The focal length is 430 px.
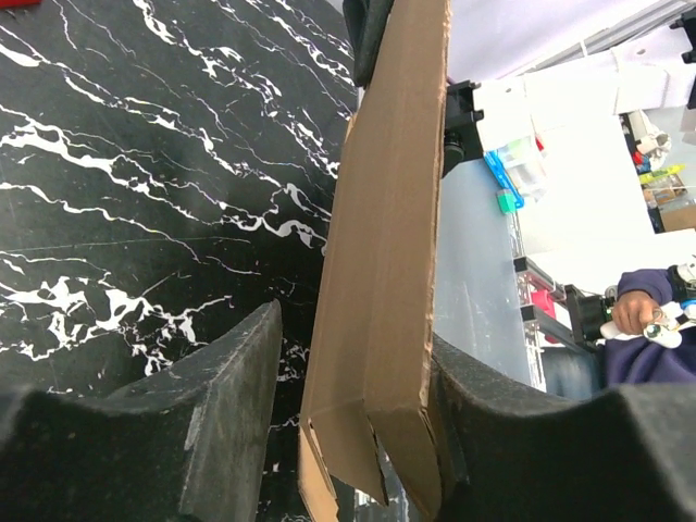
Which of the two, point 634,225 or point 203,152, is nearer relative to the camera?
point 203,152

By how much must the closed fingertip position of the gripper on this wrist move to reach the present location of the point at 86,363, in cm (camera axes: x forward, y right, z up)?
(10.8, -15.3, -4.2)

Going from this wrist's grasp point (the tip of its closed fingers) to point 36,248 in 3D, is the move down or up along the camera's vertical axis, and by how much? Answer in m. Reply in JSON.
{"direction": "up", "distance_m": 0.028}

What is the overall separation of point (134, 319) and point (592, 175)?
2.428 m

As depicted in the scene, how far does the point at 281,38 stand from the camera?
19.38 inches

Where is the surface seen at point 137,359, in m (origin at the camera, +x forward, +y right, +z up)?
(0.280, -0.134, -0.063)

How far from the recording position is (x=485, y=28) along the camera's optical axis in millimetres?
699

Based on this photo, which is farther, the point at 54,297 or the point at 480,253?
the point at 480,253

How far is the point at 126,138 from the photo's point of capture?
1.036ft

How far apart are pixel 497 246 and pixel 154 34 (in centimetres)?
70.1

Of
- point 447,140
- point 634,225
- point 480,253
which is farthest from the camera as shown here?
point 634,225

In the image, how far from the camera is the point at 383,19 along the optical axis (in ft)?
0.729

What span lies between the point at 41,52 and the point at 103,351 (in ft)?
0.679

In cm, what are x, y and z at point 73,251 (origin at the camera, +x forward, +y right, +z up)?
(26.8, -16.9, 0.8)

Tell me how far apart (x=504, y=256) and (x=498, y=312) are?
15.0 cm

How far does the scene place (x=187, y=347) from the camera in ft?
1.011

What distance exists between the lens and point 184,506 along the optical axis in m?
0.069

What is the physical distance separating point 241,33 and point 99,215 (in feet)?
0.880

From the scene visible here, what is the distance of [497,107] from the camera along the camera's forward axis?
0.449 metres

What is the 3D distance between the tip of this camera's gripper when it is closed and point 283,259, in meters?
0.260

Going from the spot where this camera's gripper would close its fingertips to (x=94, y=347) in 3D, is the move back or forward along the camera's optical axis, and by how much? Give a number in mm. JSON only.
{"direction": "forward", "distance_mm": 113}

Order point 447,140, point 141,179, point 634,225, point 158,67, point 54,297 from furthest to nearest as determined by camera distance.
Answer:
point 634,225, point 447,140, point 158,67, point 141,179, point 54,297

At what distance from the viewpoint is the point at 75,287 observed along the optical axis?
0.866ft

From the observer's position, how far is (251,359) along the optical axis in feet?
0.349

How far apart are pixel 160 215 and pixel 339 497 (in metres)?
0.286

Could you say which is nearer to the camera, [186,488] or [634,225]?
[186,488]

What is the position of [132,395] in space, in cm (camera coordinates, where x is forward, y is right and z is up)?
(7.4, -3.6, -2.3)
